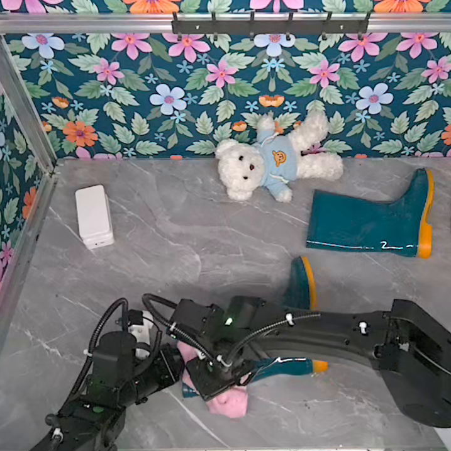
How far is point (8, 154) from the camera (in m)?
1.088
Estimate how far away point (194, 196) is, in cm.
115.9
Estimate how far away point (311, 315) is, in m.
0.558
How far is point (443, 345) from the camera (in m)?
0.529
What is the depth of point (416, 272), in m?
1.016
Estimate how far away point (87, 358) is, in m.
0.685
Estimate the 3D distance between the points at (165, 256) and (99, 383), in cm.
40.1
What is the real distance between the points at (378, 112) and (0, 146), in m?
0.907
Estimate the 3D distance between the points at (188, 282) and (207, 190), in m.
0.264
